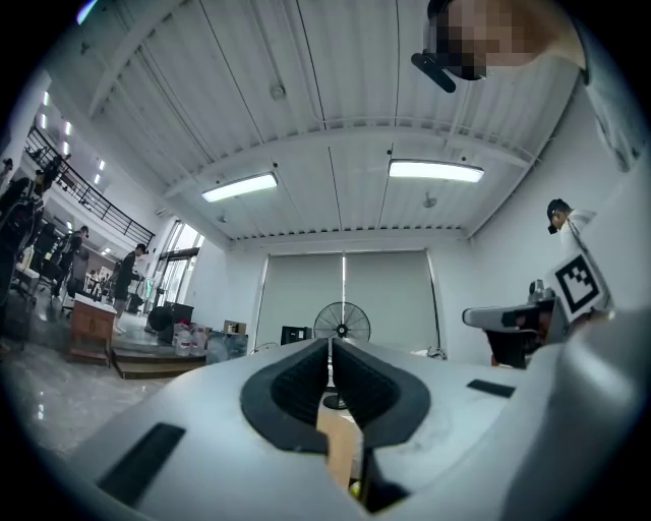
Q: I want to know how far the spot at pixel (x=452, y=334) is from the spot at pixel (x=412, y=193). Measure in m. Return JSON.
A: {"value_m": 2.38}
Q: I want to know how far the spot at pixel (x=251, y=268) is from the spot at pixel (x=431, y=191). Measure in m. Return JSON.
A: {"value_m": 3.69}
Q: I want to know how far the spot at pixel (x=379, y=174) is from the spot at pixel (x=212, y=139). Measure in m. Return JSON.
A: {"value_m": 2.17}
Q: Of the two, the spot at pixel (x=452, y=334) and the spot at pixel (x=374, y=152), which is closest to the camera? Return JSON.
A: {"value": "spot at pixel (x=374, y=152)"}
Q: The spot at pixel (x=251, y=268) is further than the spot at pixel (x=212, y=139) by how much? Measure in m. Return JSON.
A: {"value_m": 1.88}
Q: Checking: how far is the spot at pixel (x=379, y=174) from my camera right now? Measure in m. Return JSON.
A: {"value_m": 1.81}
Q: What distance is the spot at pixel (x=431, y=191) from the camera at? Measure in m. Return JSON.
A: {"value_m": 1.95}
